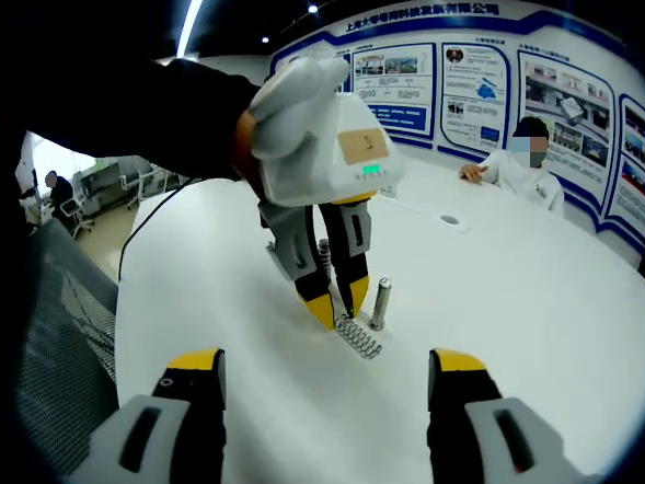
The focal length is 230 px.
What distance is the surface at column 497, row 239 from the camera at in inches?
Approximately 14.4 inches.
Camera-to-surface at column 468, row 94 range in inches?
The surface at column 468, row 94 sits about 55.5 inches away.
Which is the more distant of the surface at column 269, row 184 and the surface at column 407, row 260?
The more distant is the surface at column 407, row 260.
